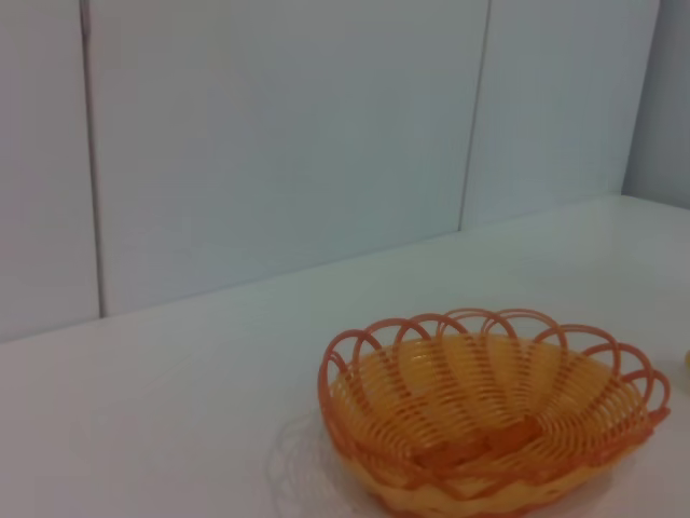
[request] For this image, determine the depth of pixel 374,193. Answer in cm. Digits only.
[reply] 57.2
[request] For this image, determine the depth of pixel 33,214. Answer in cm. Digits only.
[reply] 38.6
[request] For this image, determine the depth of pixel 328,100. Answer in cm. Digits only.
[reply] 50.3
